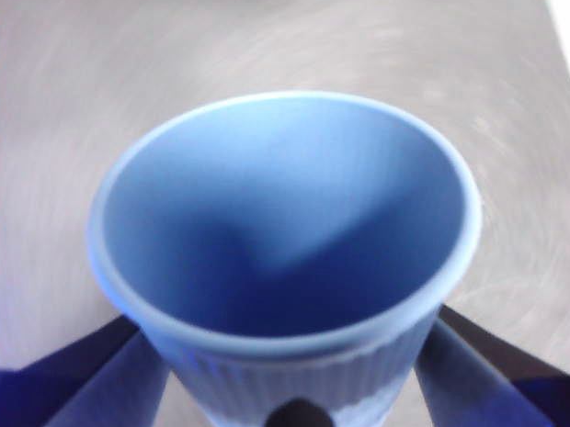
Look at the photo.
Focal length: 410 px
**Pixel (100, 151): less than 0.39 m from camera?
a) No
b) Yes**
b)

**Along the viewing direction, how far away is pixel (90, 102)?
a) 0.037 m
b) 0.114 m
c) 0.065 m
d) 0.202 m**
d)

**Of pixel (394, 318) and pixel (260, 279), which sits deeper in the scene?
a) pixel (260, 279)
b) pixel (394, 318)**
a)

